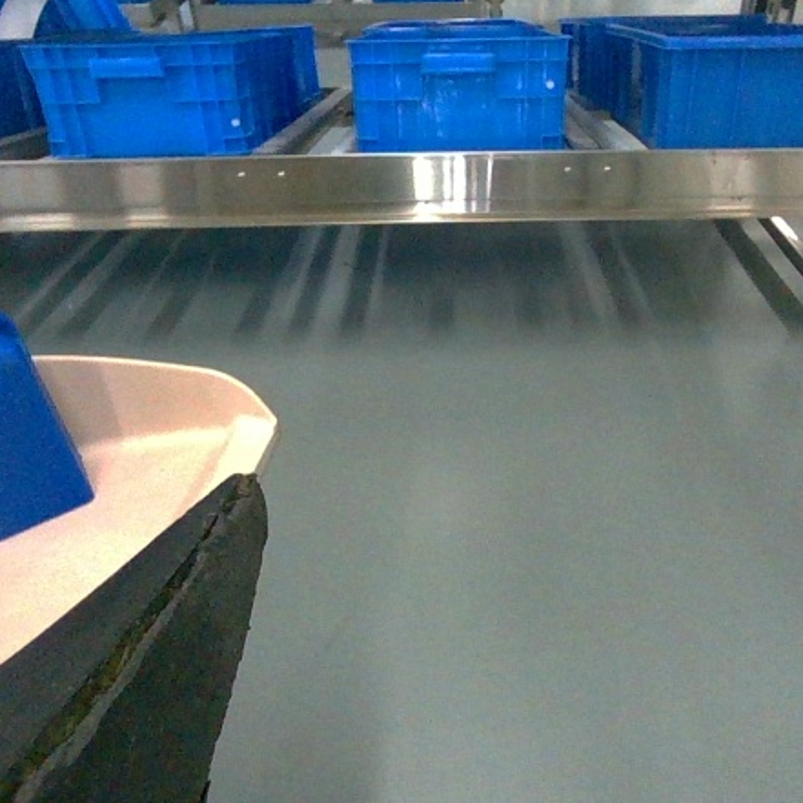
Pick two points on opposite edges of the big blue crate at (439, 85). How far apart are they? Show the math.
Real span ≈ 32.1 cm
Edges: (354, 87), (564, 83)
Span in the image = √((564 − 354)² + (87 − 83)²) = 210 px
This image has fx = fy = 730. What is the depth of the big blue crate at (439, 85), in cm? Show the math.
Depth = focal length × real span / span in the image = 730 × 32.1 / 210 = 111.6 cm
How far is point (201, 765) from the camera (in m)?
0.08
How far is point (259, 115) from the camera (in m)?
1.19
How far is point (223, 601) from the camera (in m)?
0.09
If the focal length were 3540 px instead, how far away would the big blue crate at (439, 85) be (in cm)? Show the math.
Depth = focal length × real span / span in the image = 3540 × 32.1 / 210 = 541.1 cm
